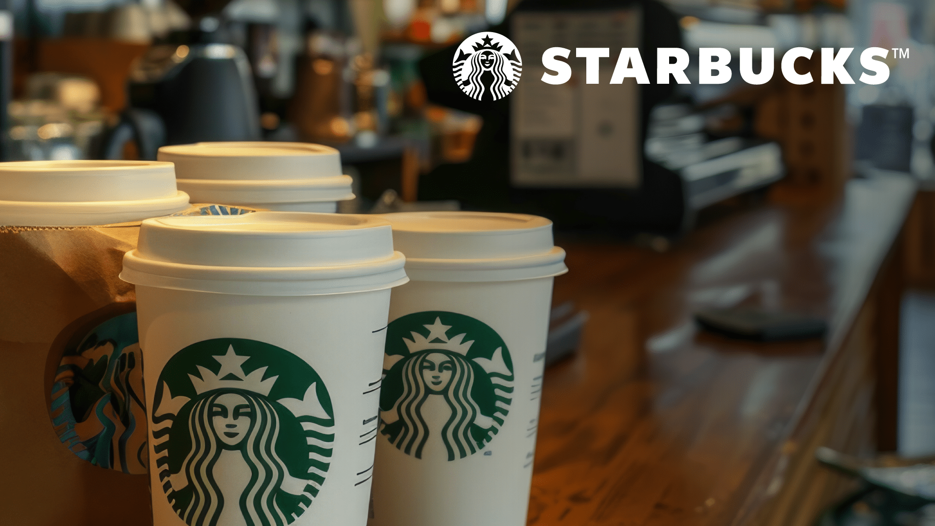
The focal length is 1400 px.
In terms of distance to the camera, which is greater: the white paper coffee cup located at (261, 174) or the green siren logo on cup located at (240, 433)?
The white paper coffee cup.

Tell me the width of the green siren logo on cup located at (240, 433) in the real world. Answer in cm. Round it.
I'd estimate 6 centimeters.

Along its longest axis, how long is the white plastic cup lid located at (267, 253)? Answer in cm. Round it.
It's 9 centimeters long.

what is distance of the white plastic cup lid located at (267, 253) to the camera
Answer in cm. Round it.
Roughly 48 centimeters.

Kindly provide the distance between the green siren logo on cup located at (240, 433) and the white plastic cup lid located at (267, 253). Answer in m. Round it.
I get 0.06 meters.

